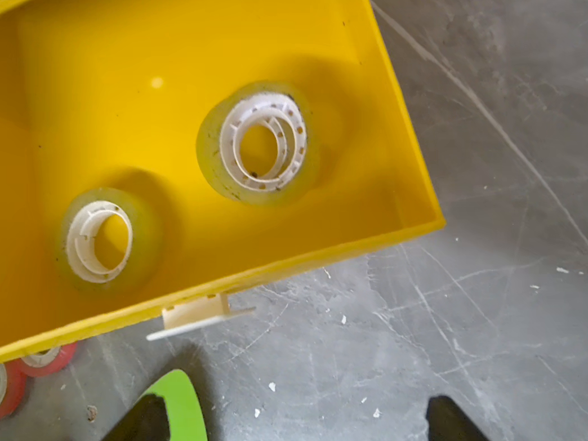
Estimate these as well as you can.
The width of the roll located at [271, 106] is 52 millimetres.
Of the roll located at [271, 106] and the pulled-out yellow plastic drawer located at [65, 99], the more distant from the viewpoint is the pulled-out yellow plastic drawer.
